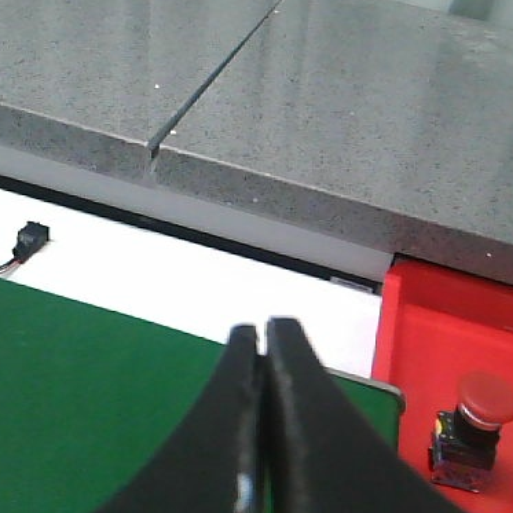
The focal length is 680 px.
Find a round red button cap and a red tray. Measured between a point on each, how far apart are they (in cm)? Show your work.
Round red button cap: at (488, 398), depth ≈ 41.6 cm
Red tray: at (449, 322), depth ≈ 58.4 cm
Difference in the image plane ≈ 2.6 cm
Depth difference = 58.4 - 41.6 = 16.8 cm
Total distance = √(difference in the image plane² + depth difference²) = √(2.6² + 16.8²) = 17.0 cm
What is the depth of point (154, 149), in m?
0.575
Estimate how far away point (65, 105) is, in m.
0.602
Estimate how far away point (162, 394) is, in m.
0.390
